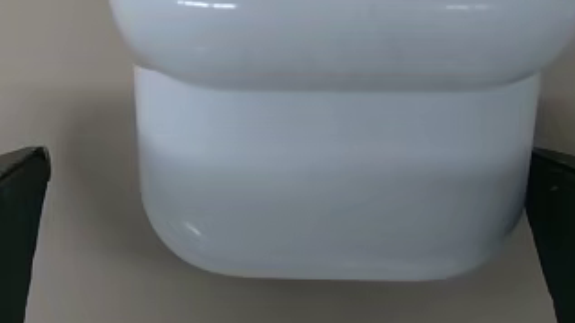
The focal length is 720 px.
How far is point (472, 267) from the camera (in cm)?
9.0
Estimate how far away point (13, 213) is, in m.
0.085
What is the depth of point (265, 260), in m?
0.091
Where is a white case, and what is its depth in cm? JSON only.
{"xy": [341, 48], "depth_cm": 7.5}
